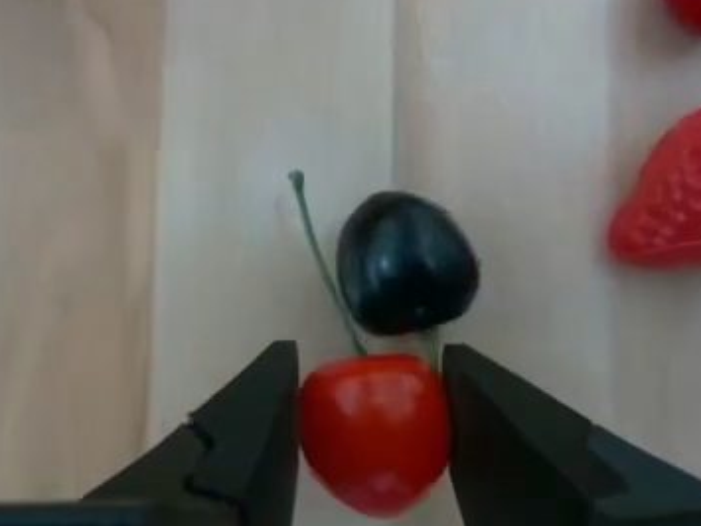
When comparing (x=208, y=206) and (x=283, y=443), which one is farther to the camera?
(x=208, y=206)

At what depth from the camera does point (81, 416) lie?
109 mm

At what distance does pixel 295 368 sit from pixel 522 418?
0.033 m

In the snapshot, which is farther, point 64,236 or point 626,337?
point 626,337

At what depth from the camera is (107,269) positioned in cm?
11.1

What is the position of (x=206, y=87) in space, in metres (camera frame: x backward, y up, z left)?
(-0.116, 0.032, 0.027)

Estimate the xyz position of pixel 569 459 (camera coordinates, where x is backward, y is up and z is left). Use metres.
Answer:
(-0.068, -0.020, -0.023)

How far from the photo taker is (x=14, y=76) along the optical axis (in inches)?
4.28

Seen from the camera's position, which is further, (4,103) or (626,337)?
(626,337)

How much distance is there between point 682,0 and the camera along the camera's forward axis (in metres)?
0.127

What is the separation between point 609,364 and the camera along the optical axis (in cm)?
13.2

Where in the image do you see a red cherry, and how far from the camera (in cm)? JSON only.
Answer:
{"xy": [372, 432], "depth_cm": 9.4}

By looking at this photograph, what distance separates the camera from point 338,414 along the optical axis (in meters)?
0.095

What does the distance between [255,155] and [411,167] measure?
0.030 m

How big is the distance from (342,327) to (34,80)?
7.1cm

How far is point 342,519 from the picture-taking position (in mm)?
118

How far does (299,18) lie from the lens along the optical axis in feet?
0.396

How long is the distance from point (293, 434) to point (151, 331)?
0.037 meters
